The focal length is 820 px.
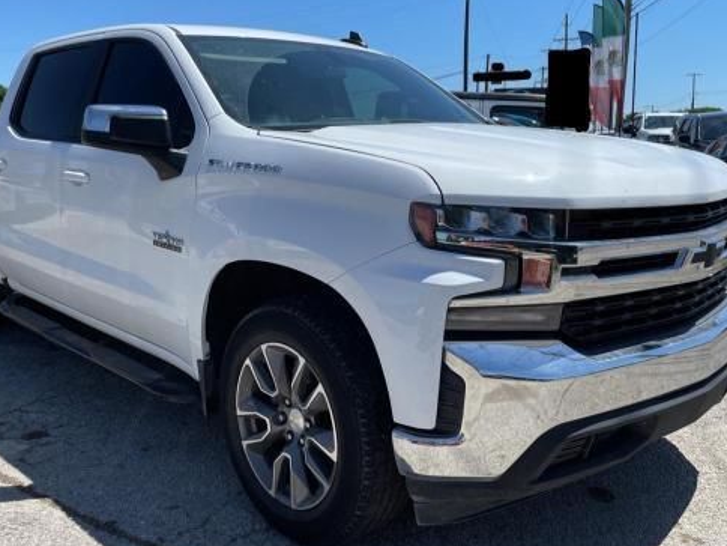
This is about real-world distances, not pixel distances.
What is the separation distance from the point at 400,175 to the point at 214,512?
159 cm

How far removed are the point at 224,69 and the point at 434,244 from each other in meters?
1.59

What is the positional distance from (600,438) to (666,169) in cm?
95

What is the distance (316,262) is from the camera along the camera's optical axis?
264cm

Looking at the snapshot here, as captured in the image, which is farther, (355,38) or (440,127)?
(355,38)

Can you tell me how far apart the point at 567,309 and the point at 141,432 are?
2.39m

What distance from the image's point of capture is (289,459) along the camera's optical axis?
293 cm

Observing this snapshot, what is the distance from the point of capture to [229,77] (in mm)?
3461

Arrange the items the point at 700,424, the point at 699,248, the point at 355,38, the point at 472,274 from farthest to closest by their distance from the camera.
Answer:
1. the point at 355,38
2. the point at 700,424
3. the point at 699,248
4. the point at 472,274

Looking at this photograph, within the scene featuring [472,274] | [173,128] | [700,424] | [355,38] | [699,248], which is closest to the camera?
[472,274]

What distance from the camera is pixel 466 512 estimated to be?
2522 millimetres

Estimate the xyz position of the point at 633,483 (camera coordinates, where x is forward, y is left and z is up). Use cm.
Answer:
(345, -112, -88)

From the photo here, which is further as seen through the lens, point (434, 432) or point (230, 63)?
point (230, 63)

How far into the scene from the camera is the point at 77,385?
4.69 m

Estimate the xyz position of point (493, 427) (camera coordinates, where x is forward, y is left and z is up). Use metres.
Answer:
(2.37, -0.37, -0.44)

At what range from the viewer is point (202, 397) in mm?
3361

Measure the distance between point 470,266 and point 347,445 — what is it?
725mm

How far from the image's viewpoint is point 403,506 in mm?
2751

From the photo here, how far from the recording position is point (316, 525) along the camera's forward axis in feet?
9.26

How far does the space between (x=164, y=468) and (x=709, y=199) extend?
2454 millimetres

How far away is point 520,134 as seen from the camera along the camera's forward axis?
345 centimetres

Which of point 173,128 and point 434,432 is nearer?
point 434,432

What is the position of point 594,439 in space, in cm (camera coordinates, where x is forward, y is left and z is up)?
(262, -73, -53)
